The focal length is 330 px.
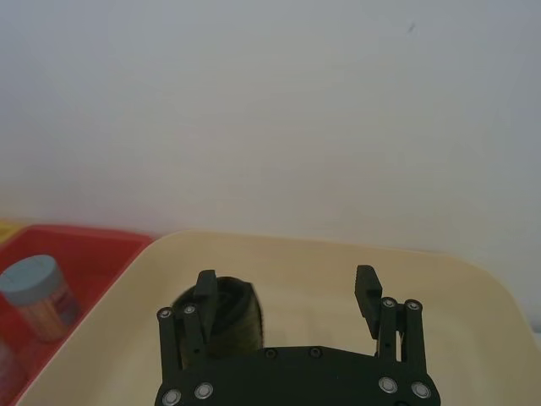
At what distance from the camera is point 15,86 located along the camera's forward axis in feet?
1.19

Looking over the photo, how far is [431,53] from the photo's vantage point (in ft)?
0.78

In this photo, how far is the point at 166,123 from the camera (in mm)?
338

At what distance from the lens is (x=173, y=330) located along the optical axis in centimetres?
13.7

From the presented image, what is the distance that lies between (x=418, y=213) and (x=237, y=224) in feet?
0.64

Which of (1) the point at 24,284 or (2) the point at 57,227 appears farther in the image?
(2) the point at 57,227

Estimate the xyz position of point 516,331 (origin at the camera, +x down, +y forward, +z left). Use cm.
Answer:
(10.4, 26.7, -19.8)

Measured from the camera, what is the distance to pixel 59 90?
34.9 centimetres

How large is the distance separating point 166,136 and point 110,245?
150mm

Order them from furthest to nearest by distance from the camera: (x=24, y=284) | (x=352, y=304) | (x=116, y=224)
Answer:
1. (x=116, y=224)
2. (x=352, y=304)
3. (x=24, y=284)

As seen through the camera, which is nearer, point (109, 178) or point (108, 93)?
point (108, 93)

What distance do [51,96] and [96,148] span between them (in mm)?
69

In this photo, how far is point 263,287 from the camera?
381 mm

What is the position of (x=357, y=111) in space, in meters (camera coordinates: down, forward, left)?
(-0.077, 0.277, -0.071)

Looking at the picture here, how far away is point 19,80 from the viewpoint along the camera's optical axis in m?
0.35

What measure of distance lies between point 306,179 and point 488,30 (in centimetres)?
18.1

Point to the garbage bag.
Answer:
(232,317)

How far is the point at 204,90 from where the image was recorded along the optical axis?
30.6cm
